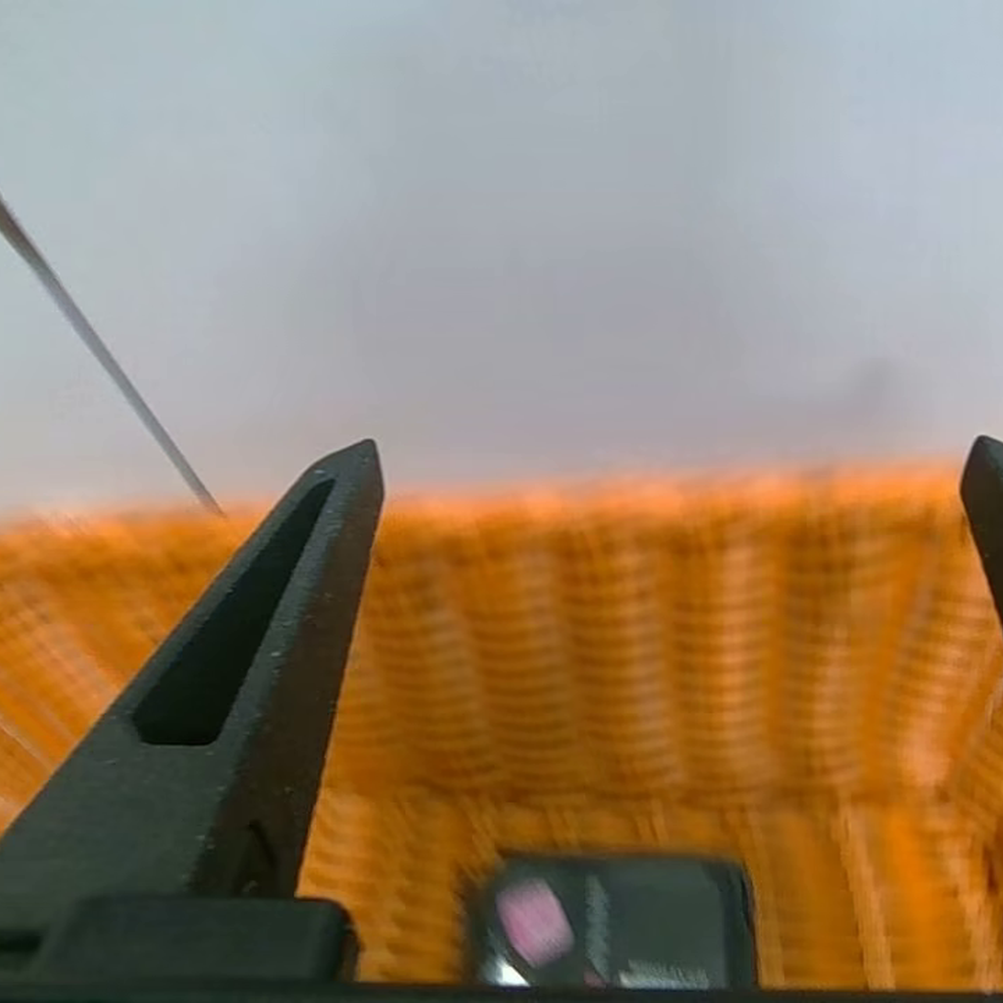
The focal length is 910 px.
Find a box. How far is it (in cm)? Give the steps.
Position in the image: (612, 920)
Edges: (467, 918), (751, 923)
Span in the image = √((751 - 467)² + (923 - 918)²) = 284 px
Physical span ≈ 4.3 cm
Depth = focal length · physical span / span in the image = 910 · 4.3 / 284 = 13.8 cm
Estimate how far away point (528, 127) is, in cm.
14.2
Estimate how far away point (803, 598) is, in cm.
20.3
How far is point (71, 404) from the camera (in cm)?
19.2
